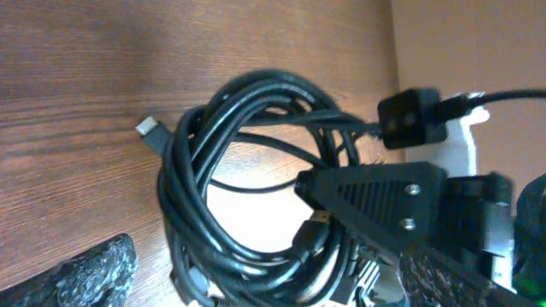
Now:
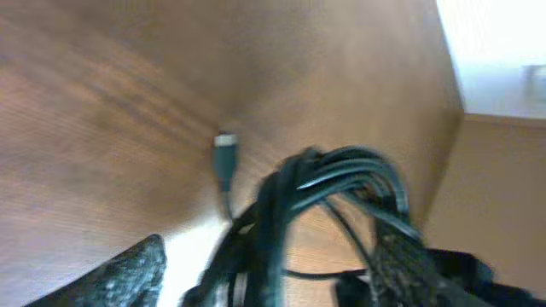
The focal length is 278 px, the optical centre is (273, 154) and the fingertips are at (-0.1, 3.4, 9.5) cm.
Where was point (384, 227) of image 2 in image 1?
[314, 124]
